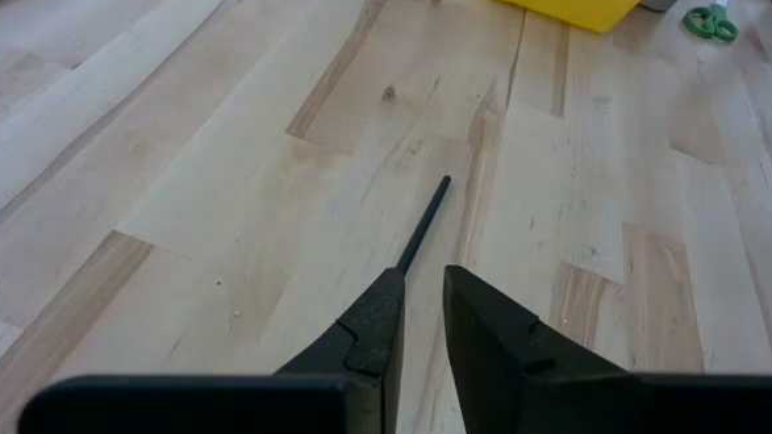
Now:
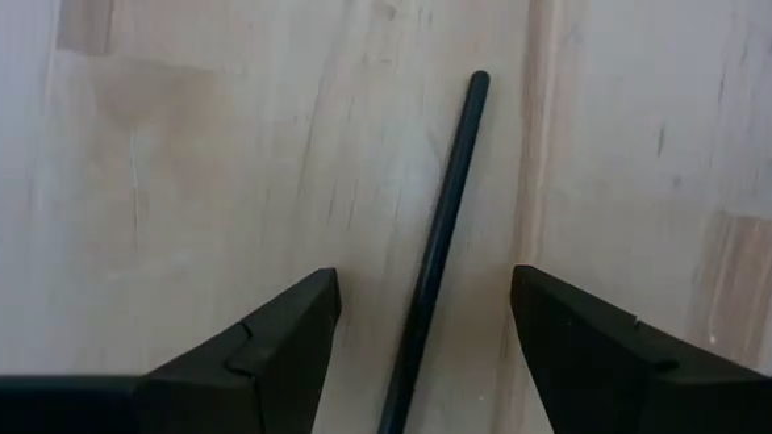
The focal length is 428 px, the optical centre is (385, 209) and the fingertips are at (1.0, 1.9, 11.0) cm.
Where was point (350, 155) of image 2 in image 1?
[379, 206]
